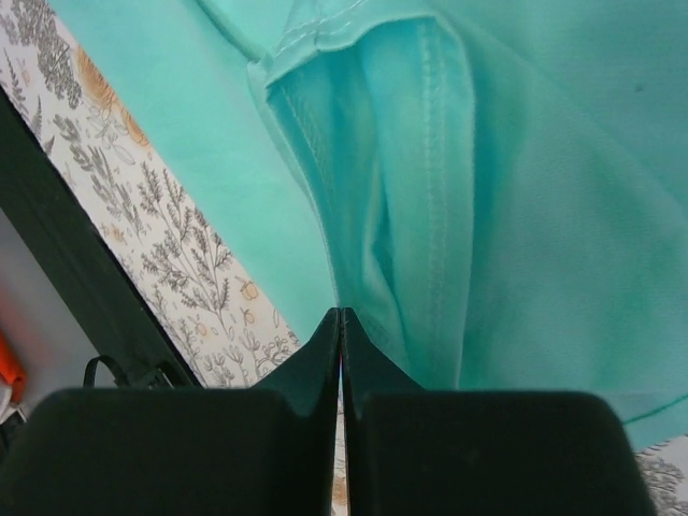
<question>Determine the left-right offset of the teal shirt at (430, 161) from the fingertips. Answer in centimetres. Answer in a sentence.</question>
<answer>The sideways correction needed to align the end effector with the teal shirt at (430, 161) is 3.1 cm right.</answer>
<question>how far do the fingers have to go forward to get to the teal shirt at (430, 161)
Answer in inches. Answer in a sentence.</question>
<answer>The along-axis distance from the fingertips to the teal shirt at (430, 161) works out to 1.6 in.</answer>
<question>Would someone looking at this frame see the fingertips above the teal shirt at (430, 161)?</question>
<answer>No.</answer>
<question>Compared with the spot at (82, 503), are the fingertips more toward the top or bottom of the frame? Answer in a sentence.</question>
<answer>The fingertips are closer to the top edge than the spot at (82, 503).</answer>
